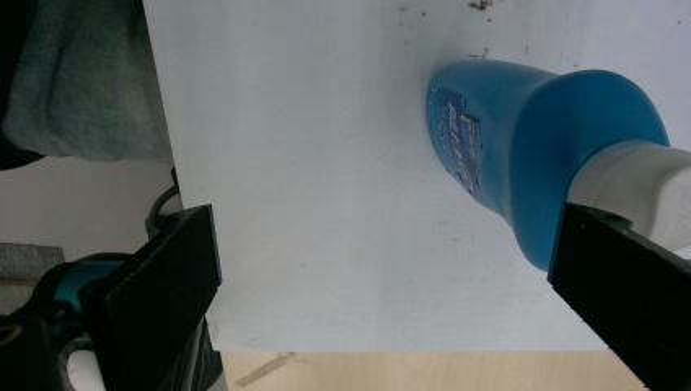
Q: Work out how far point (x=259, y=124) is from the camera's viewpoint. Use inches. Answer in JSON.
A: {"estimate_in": 10.9}
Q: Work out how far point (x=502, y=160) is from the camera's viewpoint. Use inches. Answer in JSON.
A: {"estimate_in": 5.5}
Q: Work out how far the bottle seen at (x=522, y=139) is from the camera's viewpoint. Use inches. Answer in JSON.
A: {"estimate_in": 5.1}
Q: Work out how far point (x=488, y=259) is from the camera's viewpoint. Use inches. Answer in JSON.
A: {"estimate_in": 12.4}
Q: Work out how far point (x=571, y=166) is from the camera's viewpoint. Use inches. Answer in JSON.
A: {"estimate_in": 4.8}
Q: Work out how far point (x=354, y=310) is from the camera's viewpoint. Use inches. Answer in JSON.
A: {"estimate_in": 13.3}
